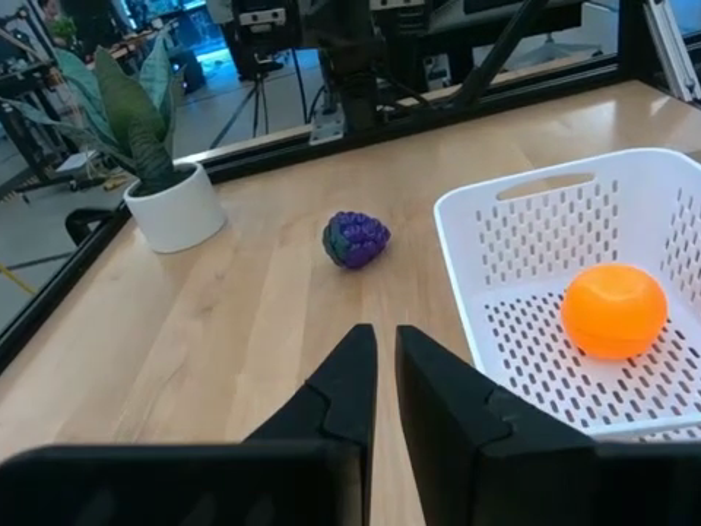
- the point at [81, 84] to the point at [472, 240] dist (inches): 18
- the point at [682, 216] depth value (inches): 11
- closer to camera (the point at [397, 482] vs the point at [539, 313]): point at [397, 482]
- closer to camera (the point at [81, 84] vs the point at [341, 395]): point at [341, 395]
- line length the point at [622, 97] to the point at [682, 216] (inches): 15
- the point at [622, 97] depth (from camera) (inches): 23
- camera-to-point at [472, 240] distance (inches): 13
